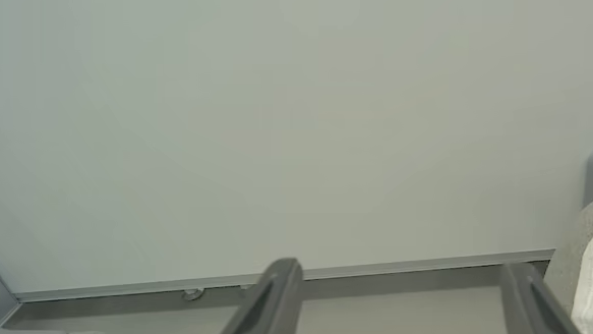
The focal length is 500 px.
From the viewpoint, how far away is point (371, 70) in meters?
0.66

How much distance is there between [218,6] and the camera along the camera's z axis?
66.8 centimetres

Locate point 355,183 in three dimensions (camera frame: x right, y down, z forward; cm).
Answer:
(8.6, 2.3, 72.9)

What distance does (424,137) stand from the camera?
0.68 m

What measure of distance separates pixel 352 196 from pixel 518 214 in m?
0.25

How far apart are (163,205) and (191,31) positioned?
0.878 ft

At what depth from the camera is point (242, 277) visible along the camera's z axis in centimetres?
84.2

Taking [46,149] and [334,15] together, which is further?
[46,149]

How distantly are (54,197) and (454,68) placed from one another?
63.2 centimetres

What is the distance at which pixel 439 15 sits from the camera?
2.015ft

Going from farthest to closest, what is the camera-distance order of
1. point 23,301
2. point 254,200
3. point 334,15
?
1. point 23,301
2. point 254,200
3. point 334,15

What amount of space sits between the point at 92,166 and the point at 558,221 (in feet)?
2.29

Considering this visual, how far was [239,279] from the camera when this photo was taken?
2.777 ft

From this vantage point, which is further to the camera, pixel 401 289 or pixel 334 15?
pixel 401 289

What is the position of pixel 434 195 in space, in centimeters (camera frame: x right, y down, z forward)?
(20.1, 3.7, 70.9)

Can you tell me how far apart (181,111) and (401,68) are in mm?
302

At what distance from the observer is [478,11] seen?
60.2cm

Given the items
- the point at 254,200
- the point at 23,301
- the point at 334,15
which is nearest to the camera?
the point at 334,15

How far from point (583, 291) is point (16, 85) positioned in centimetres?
75.7

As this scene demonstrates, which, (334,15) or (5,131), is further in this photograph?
(5,131)

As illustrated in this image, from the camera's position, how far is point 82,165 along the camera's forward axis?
809 millimetres

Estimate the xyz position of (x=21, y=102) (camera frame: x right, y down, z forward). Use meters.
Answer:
(-0.372, -0.083, 0.780)

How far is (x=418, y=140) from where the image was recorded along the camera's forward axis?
2.235ft
